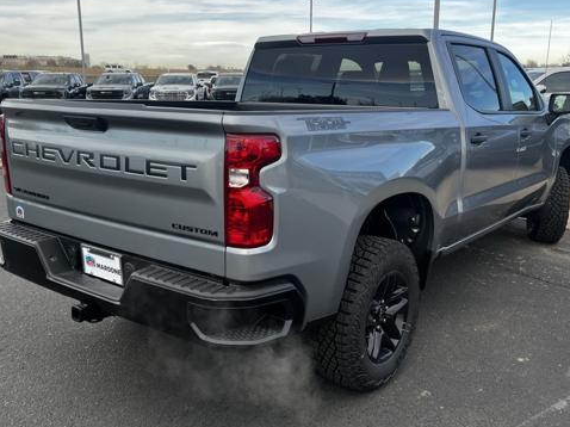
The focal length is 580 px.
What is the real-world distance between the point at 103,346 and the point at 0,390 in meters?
0.65

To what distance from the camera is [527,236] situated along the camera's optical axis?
6079 millimetres

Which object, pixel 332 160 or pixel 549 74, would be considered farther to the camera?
pixel 549 74

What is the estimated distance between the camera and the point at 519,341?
12.0 ft

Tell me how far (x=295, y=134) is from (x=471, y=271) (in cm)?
323

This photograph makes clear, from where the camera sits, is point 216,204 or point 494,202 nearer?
point 216,204

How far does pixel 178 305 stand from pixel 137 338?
4.87ft

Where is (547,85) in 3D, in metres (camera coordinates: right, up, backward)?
(6.19, 3.02, -13.66)

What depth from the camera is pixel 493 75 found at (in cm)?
431

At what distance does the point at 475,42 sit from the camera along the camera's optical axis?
413 cm

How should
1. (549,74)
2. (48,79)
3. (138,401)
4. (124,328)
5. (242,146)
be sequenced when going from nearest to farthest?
(242,146), (138,401), (124,328), (549,74), (48,79)

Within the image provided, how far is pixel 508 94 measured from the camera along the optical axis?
4472mm

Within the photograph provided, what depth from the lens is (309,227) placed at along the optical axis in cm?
238

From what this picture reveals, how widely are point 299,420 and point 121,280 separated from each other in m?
1.08

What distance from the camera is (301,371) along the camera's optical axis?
314 cm

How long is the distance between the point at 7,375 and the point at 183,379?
0.97 metres

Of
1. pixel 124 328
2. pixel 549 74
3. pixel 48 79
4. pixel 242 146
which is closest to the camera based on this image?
pixel 242 146

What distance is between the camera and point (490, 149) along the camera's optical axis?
397 centimetres

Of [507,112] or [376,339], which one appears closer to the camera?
[376,339]

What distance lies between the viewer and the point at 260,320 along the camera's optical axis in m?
2.34

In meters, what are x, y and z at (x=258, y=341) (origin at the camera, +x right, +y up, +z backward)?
(-0.11, -0.50, -2.28)

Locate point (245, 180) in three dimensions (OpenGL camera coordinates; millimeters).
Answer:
(-151, 124, -2182)

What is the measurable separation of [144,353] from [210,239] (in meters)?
1.46
